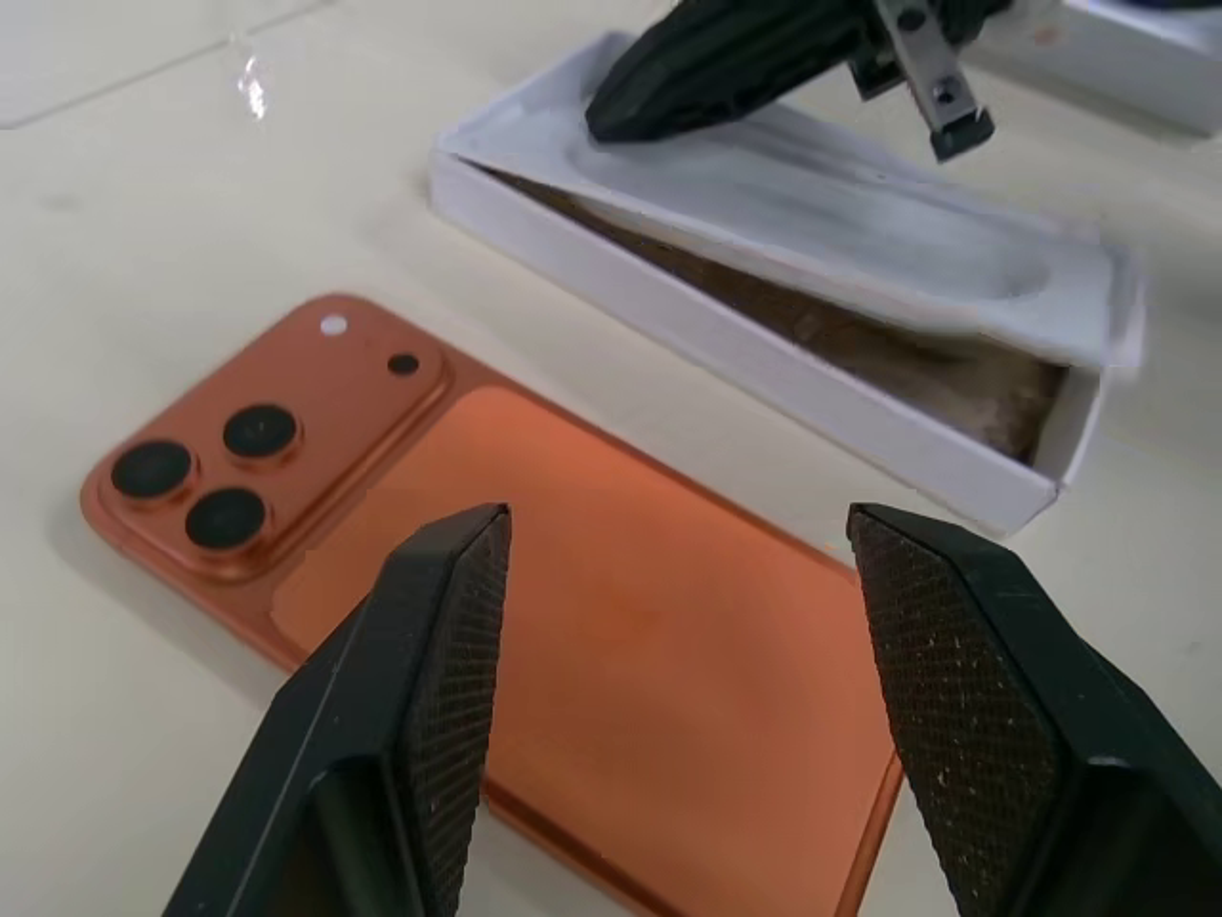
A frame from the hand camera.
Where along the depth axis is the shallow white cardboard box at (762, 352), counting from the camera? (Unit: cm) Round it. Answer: 19 cm.
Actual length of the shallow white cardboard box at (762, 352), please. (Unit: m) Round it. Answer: 0.18 m.
